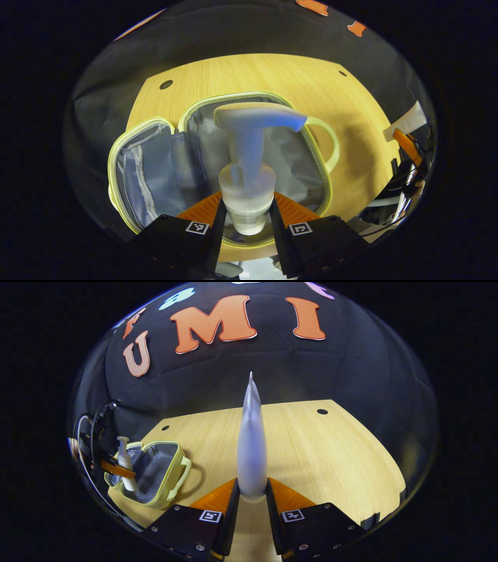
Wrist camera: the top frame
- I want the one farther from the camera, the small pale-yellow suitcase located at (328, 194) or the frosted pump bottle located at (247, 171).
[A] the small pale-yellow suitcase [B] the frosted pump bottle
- [A] the small pale-yellow suitcase
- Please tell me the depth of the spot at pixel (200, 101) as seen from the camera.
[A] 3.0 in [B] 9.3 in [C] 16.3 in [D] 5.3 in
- [B] 9.3 in
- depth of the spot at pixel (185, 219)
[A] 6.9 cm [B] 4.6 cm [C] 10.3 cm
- [A] 6.9 cm
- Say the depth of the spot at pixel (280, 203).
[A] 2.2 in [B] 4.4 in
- [B] 4.4 in
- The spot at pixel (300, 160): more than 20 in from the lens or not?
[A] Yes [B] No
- [B] No
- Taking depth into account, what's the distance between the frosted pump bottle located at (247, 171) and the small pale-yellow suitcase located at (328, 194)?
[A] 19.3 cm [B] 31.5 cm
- [A] 19.3 cm
